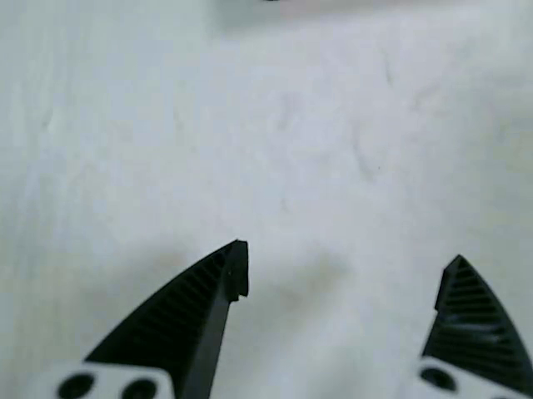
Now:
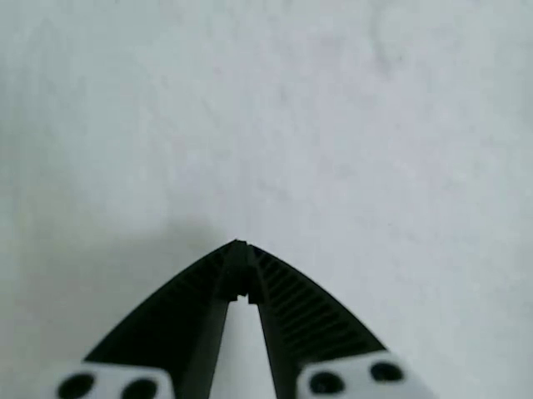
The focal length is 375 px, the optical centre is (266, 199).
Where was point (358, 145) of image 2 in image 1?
[357, 245]
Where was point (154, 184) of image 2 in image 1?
hidden
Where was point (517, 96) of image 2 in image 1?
[493, 191]
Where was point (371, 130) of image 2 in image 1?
[366, 231]
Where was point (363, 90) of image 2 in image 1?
[355, 197]
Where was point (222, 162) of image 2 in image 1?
hidden
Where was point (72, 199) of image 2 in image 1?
[106, 316]
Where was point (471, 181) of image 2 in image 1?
hidden
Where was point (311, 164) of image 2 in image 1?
[316, 266]
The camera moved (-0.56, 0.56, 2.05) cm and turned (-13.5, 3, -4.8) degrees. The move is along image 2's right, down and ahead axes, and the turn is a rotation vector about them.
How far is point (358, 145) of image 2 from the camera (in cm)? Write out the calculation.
Same point in image 1: (357, 245)
Lens distortion: small
Corrected for the turn = (357, 245) rotated by (13.5, -3, 4.8) degrees = (336, 163)
Parallax in x = 336 − 358 = -22 px
Pixels from centre = 336 − 266 = 70 px
Depth = (focal length × move right − pixels from centre × move ahead) / parallax = (375 × (-0.56) − 70 × 2.05) / (-22) = (-210 − 143.5) / (-22) = -353.5 / (-22) = 16.1 cm
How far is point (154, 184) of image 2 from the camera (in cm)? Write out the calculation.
Same point in image 1: hidden, so can't triangulate
Depth by eye ≈ 15.1 cm
